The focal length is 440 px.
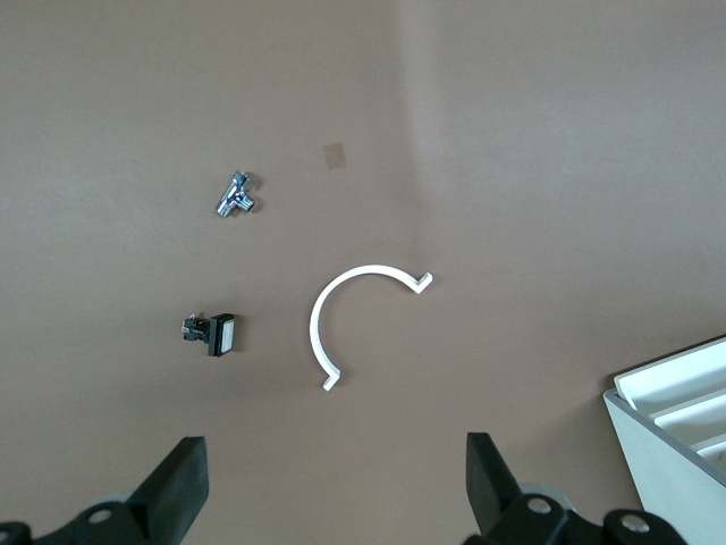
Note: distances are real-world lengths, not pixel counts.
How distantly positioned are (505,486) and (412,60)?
0.52 meters

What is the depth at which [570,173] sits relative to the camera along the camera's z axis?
0.54 m

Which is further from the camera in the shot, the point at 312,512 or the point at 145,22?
the point at 312,512

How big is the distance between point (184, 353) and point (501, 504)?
0.55m

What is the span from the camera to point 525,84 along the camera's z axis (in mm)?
529

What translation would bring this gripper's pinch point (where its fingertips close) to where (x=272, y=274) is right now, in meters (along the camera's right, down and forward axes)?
(-0.110, -0.066, 0.401)

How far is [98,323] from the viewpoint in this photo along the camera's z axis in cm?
57.8

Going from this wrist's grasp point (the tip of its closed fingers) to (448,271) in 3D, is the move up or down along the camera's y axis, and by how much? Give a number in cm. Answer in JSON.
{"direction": "up", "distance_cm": 6.9}

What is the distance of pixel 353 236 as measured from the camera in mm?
557

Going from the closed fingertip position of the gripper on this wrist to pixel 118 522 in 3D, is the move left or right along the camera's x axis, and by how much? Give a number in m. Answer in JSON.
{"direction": "left", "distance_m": 0.047}

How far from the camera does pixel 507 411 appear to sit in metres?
0.58

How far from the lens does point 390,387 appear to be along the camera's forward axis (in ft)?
1.91

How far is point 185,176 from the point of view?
0.55m

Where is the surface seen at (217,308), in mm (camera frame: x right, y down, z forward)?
(-195, 40, 573)

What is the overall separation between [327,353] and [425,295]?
0.490 feet

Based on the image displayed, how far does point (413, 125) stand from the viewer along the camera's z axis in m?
0.54

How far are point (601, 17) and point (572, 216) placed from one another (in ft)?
0.77

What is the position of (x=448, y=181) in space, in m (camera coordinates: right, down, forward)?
(0.102, -0.119, 0.545)

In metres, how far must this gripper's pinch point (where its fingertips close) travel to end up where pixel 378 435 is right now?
0.45

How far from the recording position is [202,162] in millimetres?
549

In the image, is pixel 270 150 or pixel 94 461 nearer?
pixel 270 150

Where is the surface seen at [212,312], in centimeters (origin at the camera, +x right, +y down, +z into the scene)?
(-20.1, 4.6, 57.3)

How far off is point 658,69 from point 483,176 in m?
0.24

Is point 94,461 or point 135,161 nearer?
point 135,161

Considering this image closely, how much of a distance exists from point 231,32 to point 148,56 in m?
0.11
